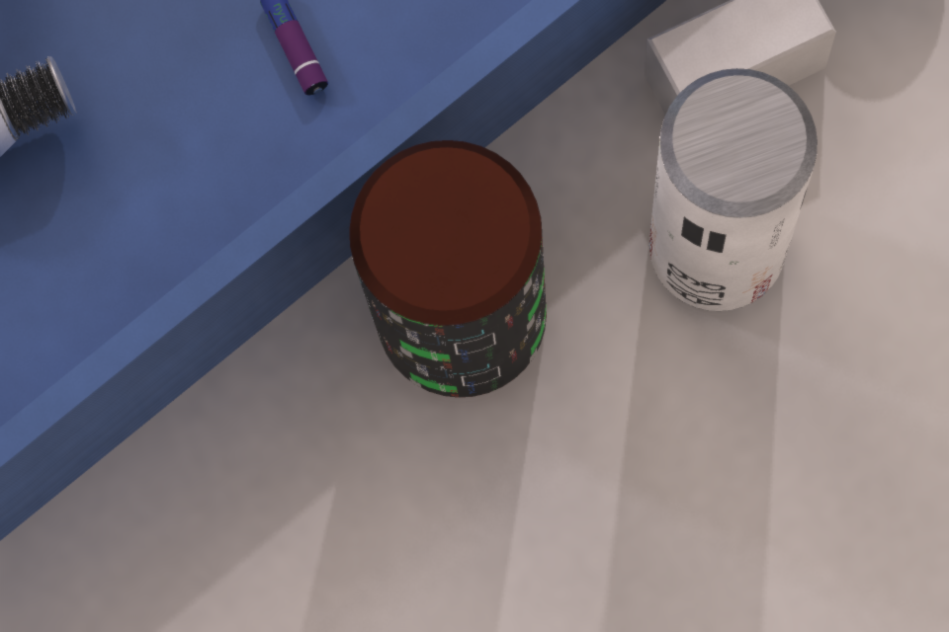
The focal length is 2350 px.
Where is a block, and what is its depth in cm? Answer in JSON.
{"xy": [741, 42], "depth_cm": 89.7}
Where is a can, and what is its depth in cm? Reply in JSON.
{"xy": [730, 187], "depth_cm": 78.7}
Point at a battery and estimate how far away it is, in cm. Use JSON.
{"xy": [295, 45], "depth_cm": 93.5}
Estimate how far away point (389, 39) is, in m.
0.95
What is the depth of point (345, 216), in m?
0.88
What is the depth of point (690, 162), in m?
0.79
